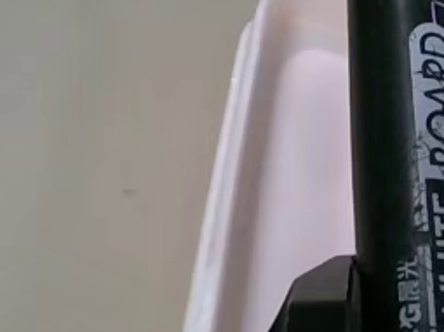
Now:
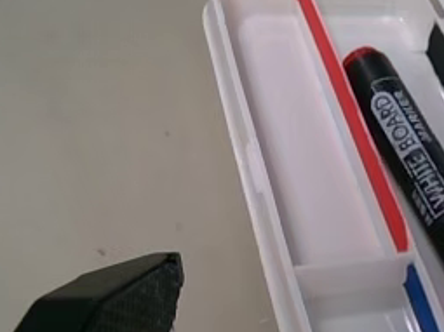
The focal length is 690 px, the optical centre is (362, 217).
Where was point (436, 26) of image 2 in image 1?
out of view
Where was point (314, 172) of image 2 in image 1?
hidden
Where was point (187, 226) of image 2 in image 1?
out of view
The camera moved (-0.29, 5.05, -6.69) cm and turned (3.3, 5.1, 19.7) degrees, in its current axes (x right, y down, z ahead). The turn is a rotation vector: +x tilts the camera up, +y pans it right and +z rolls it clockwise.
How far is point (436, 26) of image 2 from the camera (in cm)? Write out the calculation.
Match in image 1: out of view, so can't triangulate
Depth by eye ≈ 25.8 cm
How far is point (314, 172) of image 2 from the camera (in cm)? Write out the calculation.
Match in image 1: hidden, so can't triangulate
Depth by eye ≈ 23.1 cm
